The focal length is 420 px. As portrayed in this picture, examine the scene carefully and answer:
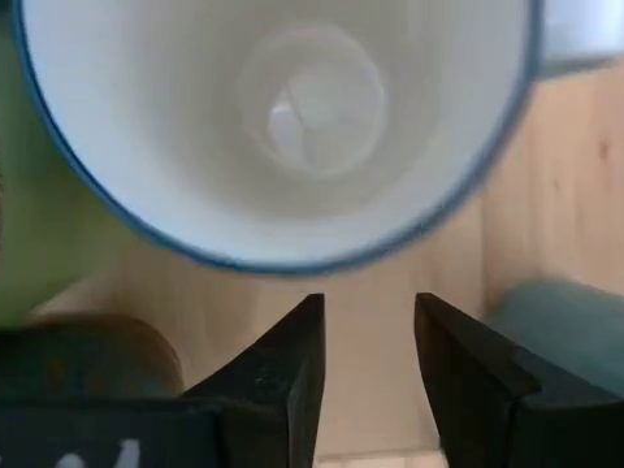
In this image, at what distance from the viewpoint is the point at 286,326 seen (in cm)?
8.5

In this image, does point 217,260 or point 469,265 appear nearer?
point 217,260

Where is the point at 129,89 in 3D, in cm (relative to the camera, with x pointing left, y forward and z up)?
(4.0, 9.5, 3.2)

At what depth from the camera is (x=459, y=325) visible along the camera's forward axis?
0.08 meters

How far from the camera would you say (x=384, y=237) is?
81mm

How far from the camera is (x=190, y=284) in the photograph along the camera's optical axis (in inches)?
8.08

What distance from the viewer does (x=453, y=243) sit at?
0.23 metres

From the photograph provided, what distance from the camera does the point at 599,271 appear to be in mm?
231

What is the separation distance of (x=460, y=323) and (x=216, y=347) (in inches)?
6.00

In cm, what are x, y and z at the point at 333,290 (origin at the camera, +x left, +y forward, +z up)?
(-1.1, 20.4, -2.7)

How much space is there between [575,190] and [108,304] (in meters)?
0.25

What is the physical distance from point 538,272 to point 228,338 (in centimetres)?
17.4

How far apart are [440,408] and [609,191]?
20.5 cm

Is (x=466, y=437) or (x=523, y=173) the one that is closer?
(x=466, y=437)

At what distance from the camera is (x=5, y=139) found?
0.08 m

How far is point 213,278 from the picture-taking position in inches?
8.04

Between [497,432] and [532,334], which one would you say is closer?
[497,432]
